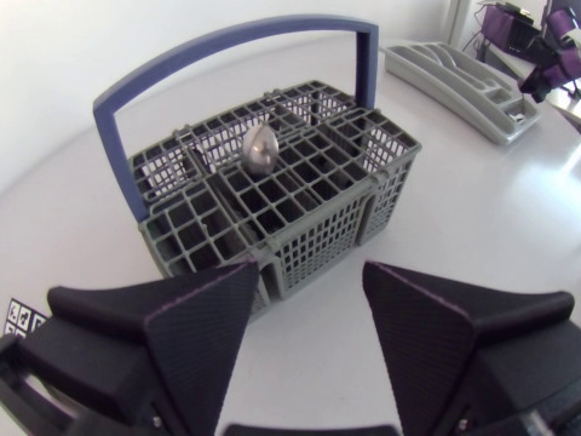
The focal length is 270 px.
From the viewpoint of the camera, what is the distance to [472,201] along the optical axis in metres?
0.317

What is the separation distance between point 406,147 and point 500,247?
209mm

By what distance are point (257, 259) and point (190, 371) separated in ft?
0.329

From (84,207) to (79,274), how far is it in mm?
117

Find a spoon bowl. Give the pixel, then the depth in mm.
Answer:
(259, 145), 177 mm

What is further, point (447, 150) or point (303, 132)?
point (447, 150)

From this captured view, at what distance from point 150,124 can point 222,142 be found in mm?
335

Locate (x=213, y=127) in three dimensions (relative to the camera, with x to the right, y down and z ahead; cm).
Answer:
(-7.3, -8.3, 23.9)

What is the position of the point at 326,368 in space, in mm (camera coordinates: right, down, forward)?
(29, 135, 217)

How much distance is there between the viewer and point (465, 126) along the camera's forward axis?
0.420m

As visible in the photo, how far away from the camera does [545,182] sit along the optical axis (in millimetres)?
333

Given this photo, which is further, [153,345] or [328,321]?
[328,321]

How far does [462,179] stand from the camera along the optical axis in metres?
0.341

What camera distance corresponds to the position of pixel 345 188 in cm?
19.1

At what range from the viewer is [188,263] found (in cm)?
15.4

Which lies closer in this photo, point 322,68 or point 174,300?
point 174,300

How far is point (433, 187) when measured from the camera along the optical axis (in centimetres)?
33.4

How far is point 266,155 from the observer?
0.180 metres
